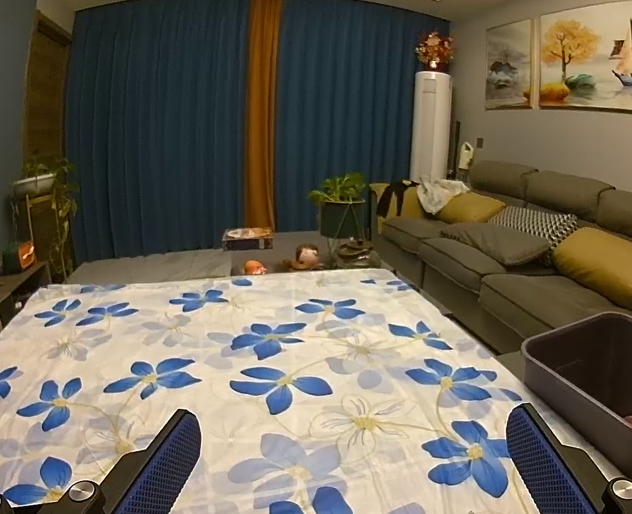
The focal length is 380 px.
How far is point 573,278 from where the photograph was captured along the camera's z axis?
1.57 meters

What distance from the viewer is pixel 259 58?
3.04 meters

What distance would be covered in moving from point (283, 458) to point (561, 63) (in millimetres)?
2895

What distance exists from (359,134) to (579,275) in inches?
96.34

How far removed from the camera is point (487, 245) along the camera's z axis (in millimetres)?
1889

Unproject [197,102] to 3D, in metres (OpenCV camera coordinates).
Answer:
(-1.054, -1.376, 3.034)

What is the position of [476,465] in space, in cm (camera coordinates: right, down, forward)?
(14.1, 18.4, 27.8)

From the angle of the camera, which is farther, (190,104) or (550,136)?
(190,104)

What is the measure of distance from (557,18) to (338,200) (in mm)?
2272

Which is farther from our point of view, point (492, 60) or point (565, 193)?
point (492, 60)

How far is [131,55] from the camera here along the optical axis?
2.75 m

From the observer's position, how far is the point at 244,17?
2895mm

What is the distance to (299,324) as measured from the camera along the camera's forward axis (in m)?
0.56

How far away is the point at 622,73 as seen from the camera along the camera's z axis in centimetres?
152.2

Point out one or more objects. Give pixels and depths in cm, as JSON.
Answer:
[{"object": "white floor air conditioner", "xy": [430, 123], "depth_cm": 321.9}, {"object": "flowered counter", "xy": [297, 347], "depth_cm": 49.5}, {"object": "blue-flowered cloth", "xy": [265, 409], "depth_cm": 36.6}]

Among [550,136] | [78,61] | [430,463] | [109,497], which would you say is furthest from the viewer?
[78,61]

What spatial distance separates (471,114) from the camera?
3.15m

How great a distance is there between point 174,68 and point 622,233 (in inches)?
138.47
